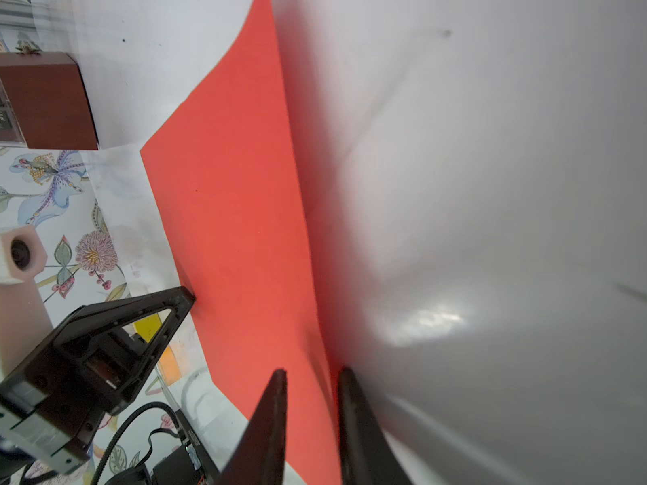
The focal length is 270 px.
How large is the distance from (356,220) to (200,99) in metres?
0.084

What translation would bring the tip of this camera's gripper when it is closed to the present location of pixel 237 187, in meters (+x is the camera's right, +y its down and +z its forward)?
(-0.028, -0.067, 0.009)

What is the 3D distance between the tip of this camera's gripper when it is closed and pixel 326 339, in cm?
1.6

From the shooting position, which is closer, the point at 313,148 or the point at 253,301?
the point at 313,148

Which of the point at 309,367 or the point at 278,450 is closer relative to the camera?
the point at 278,450

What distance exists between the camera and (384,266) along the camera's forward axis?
0.071m

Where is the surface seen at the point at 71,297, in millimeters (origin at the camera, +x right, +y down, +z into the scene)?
(-550, 112, 567)

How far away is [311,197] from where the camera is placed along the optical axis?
0.081m

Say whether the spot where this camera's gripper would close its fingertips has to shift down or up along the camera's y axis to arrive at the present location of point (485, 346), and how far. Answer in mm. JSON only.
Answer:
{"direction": "up", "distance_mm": 26}

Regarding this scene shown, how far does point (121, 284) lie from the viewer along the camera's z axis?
62.8 cm

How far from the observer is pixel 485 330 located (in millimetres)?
59

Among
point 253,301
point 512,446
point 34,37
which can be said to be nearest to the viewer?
point 512,446

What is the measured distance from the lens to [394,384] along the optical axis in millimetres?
83

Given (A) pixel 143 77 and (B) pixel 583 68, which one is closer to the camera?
(B) pixel 583 68

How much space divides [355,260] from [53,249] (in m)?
0.744

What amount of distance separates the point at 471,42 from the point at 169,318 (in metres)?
0.229

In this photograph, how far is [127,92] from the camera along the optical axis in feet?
0.588

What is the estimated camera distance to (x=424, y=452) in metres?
0.083

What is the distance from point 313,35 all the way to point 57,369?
22.3 cm

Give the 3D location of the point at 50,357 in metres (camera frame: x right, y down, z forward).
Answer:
(-0.167, 0.066, 0.160)

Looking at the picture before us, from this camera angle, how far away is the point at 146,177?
0.210m

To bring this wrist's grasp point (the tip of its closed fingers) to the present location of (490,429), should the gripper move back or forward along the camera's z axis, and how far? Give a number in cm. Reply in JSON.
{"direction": "back", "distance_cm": 3.1}

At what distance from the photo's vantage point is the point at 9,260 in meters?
0.153

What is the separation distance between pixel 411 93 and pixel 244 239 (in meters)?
0.086

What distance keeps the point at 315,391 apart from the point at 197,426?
1.316 ft

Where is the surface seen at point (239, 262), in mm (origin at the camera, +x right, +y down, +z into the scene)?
(-40, 8, 127)

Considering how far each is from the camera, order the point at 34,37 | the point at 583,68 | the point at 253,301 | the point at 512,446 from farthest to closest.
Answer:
the point at 34,37, the point at 253,301, the point at 512,446, the point at 583,68
